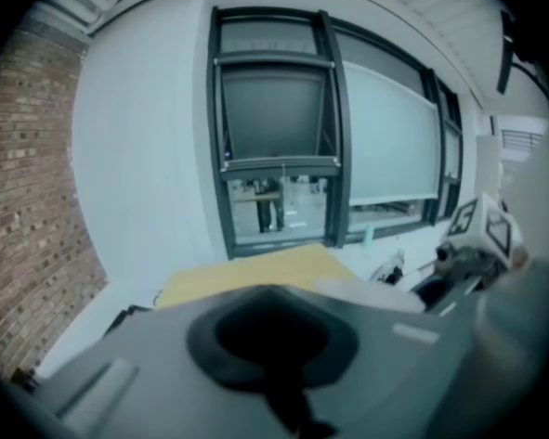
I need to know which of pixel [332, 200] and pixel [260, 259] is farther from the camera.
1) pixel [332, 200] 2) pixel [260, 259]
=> 1)
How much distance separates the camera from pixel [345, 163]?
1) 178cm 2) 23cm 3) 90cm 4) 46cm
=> 3)
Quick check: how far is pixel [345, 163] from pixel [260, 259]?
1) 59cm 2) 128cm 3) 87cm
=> 3)
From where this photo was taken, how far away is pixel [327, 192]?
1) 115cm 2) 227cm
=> 1)
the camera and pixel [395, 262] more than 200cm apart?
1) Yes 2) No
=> 2)
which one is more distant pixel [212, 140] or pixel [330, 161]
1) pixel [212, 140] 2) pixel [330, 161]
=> 2)
